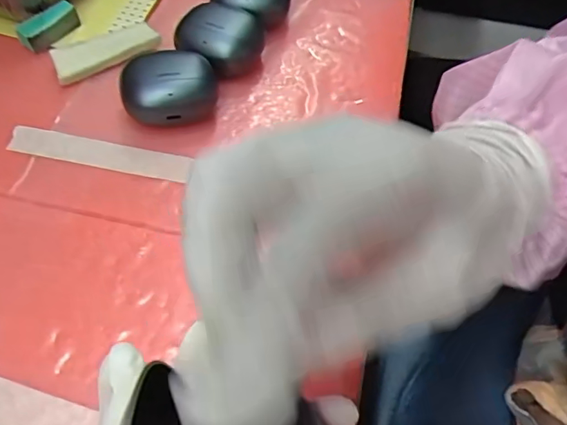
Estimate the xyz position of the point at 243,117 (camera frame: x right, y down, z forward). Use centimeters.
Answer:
(-2.5, -6.0, 32.3)

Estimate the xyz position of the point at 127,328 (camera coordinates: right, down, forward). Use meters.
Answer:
(-0.074, 0.055, 0.242)

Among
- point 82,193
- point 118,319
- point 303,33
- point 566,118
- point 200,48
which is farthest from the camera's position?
point 303,33

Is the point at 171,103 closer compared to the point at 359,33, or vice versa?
the point at 171,103

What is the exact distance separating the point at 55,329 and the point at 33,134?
126mm

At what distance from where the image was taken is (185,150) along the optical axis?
0.306m

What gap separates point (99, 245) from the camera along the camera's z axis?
0.869ft

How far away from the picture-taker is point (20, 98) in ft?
1.041

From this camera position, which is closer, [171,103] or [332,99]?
[171,103]

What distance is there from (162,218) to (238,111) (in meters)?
0.092

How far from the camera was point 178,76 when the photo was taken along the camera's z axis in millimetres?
295

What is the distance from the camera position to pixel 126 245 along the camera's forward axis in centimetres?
26.4

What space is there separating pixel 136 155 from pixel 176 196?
40 millimetres

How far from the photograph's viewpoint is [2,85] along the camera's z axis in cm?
32.2

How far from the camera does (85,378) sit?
0.743 ft

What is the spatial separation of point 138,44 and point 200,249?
0.252 metres

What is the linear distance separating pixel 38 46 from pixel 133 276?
185mm

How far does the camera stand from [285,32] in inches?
14.52

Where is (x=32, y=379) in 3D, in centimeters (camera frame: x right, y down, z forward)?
(-11.0, 7.4, 22.5)

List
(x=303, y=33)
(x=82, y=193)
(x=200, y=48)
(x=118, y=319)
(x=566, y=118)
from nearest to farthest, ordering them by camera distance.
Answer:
(x=566, y=118) < (x=118, y=319) < (x=82, y=193) < (x=200, y=48) < (x=303, y=33)

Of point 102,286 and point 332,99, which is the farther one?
point 332,99

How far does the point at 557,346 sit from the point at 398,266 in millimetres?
141

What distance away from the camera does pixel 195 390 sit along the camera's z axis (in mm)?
117
